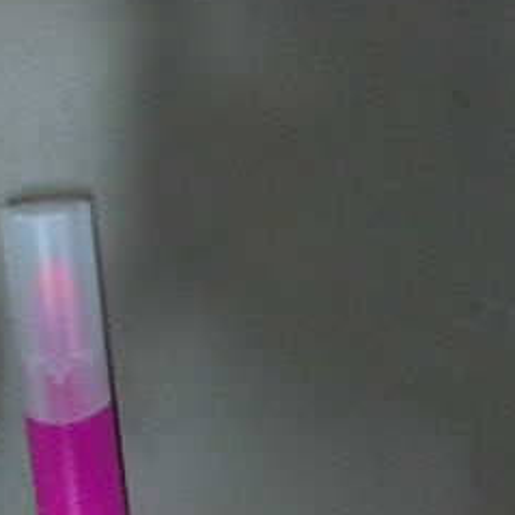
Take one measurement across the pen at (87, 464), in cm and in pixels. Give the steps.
True size: about 1.4 cm
Edge pixels: (33, 471), (119, 461)
Size in the image = sqrt((119 - 33)^2 + (471 - 461)^2) = 87 px
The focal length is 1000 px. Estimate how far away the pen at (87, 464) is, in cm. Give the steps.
Depth = focal length * true size / size in the image = 1000 * 1.4 / 87 = 16.1 cm
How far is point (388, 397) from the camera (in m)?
0.165
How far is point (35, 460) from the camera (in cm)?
16.7
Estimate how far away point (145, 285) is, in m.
0.163
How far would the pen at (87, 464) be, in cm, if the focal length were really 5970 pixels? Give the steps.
Depth = focal length * true size / size in the image = 5970 * 1.4 / 87 = 96.1 cm
